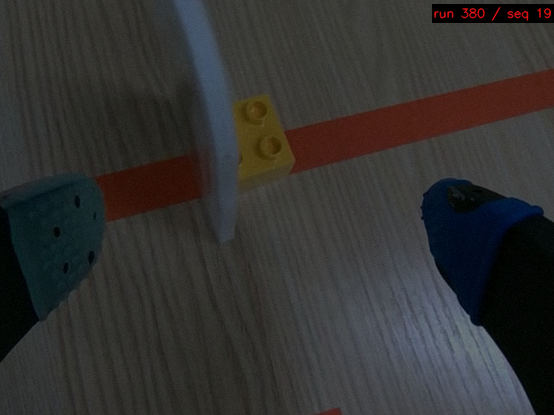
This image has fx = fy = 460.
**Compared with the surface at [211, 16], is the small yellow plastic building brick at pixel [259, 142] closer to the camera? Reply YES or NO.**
YES

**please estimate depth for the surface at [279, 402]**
Estimated at 18.2 centimetres.

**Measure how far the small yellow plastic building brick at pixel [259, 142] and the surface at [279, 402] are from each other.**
approx 10.4 centimetres

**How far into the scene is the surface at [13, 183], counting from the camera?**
About 19.1 centimetres from the camera.

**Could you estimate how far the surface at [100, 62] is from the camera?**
The depth is 20.6 centimetres.

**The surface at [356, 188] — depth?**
Maybe 20.4 centimetres.

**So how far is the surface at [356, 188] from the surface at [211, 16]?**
10.8 centimetres

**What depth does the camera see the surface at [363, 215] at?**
Somewhere near 20.2 centimetres.

